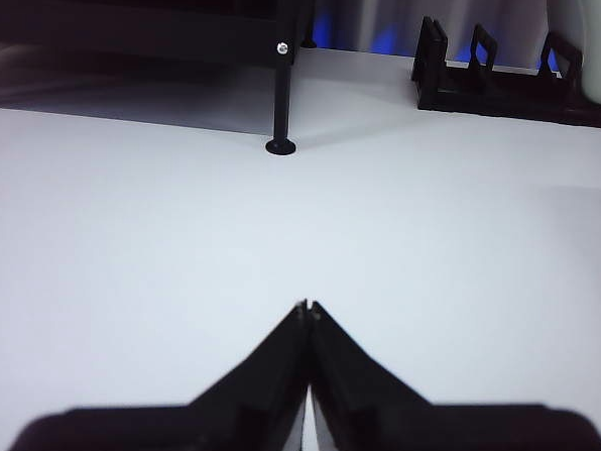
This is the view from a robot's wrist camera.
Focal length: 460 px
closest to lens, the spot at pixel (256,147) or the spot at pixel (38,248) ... The spot at pixel (38,248)
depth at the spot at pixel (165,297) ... 27.2 cm
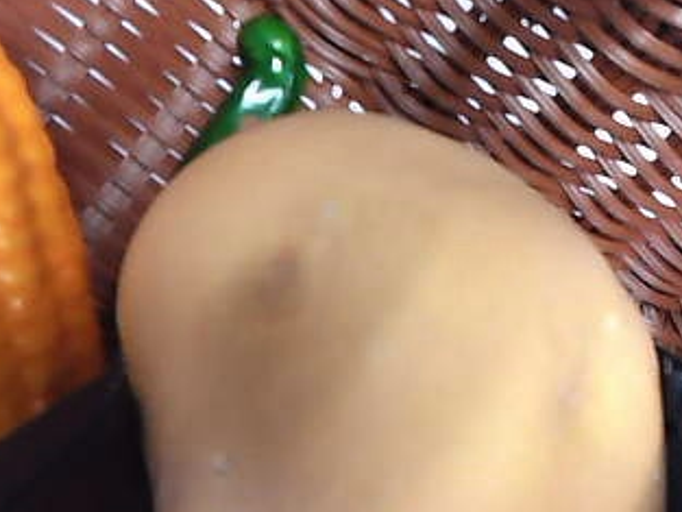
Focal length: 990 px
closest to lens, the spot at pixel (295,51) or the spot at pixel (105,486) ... The spot at pixel (105,486)
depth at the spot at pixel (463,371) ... 9.9 cm
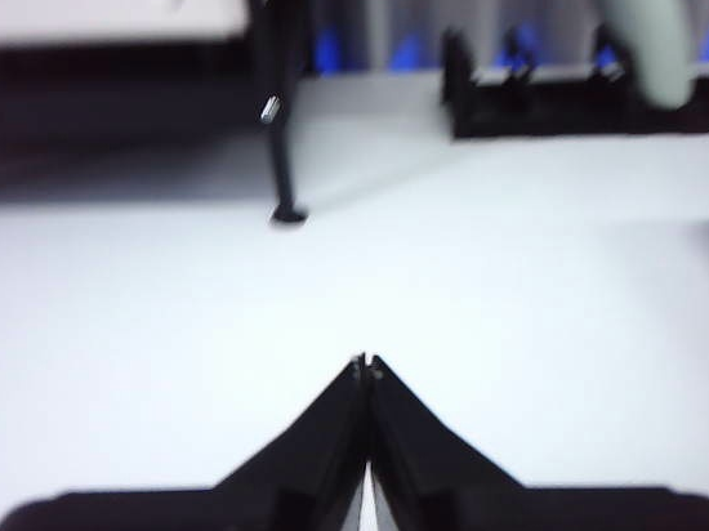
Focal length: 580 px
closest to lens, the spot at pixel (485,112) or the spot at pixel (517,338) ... The spot at pixel (517,338)
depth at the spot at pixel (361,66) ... 75.5 cm
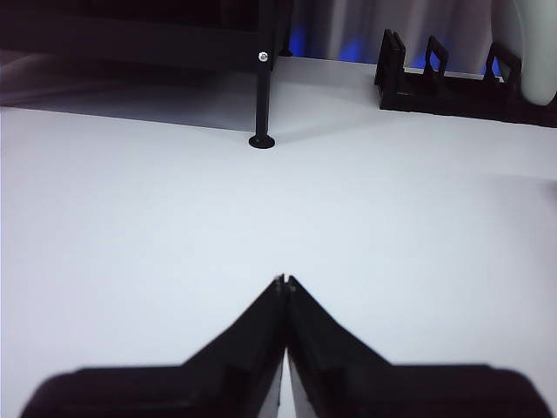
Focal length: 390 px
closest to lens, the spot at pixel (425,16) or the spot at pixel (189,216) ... The spot at pixel (189,216)
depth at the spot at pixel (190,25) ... 34.9 cm
